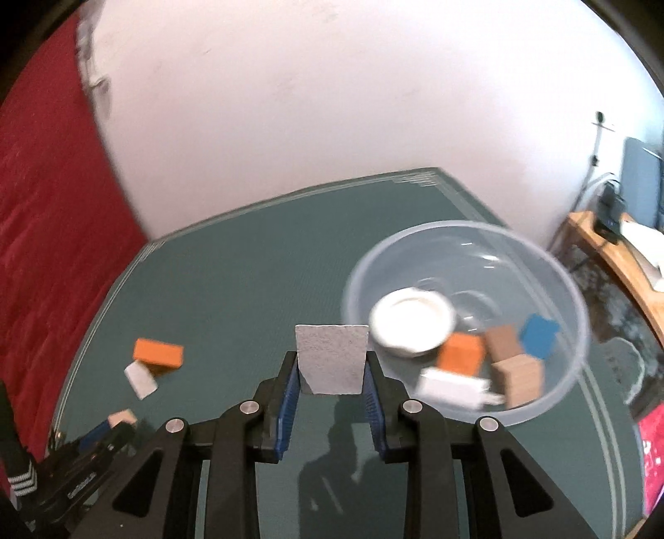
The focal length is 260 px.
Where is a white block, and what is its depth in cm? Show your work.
Pixel: (330, 352)
Edges: (297, 359), (365, 360)
Apparent size = sqrt((365 - 297)^2 + (360 - 359)^2) = 68 px
Physical size ≈ 3.1 cm
Depth = focal length * physical size / apparent size = 260 * 3.1 / 68 = 11.9 cm
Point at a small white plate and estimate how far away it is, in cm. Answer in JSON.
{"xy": [411, 321], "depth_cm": 19.8}
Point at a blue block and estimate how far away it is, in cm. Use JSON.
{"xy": [538, 333], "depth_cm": 15.7}
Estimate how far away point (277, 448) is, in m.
0.07
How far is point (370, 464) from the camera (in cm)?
14.3
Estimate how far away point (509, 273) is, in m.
0.23
